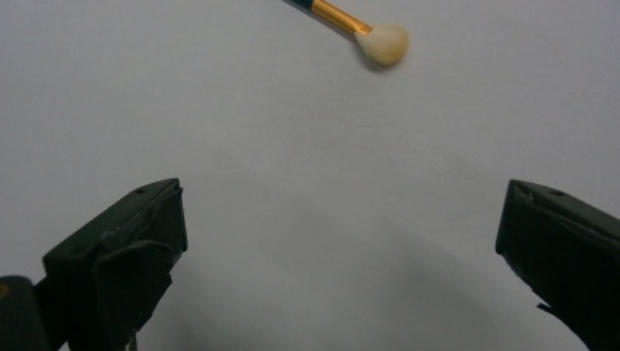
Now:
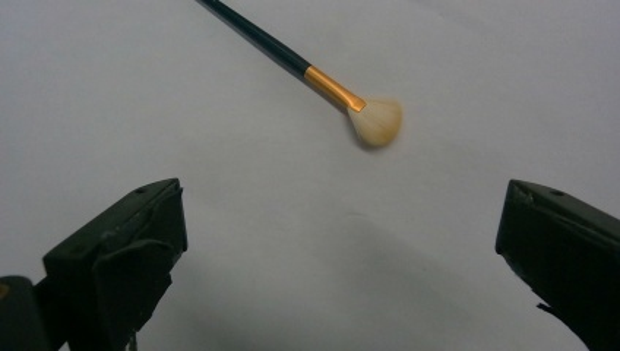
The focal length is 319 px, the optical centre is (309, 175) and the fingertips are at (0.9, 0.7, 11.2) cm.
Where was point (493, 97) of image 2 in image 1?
[497, 23]
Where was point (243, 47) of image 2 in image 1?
out of view
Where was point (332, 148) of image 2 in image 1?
[341, 70]
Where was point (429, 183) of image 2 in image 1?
[438, 98]
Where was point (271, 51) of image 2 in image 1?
out of view
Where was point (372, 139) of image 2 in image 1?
[380, 58]
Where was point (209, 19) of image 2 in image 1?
out of view
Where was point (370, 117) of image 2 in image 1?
[378, 38]
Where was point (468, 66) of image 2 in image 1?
out of view
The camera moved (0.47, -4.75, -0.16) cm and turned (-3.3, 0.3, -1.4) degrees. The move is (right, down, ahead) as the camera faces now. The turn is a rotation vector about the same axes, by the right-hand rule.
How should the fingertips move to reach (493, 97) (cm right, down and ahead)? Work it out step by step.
In image 1: (497, 23)
Lens distortion: small
Corrected for the turn = (497, 23) rotated by (3.3, -0.3, 1.4) degrees = (504, 5)
Parallax in y = 5 - 97 = -92 px
Pixels from centre = 5 - 175 = -170 px
Depth = (focal length * move down - pixels from centre * move ahead) / parallax = (319 * (-4.75) - (-170) * (-0.16)) / (-92) = (-1515.25 - 27.2) / (-92) = -1542.45 / (-92) = 16.8 cm
Right of the camera = (x - centre x) * depth / focal length = (493 - 309) * 16.8 / 319 = 9.7 cm
Down from the camera = (y - centre y) * depth / focal length = (97 - 175) * 16.8 / 319 = -4.1 cm
From the fingertips = (right, down, depth) - fingertips = (9.7, -4.1, 16.8) - (0.9, 0.7, 11.2) = (8.8, -4.8, 5.6) cm
Between the fingers? no
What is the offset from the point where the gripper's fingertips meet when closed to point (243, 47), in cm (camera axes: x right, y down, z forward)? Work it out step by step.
In image 1: out of view, so can't triangulate
Depth ≈ 17.8 cm
Right of the camera = (x - centre x) * depth / focal length = (243 - 309) * 17.8 / 319 = -3.7 cm
Down from the camera = (y - centre y) * depth / focal length = (47 - 175) * 17.8 / 319 = -7.1 cm
From the fingertips = (right, down, depth) - fingertips = (-3.7, -7.1, 17.8) - (0.9, 0.7, 11.2) = (-4.6, -7.8, 6.6) cm
Between the fingers? no
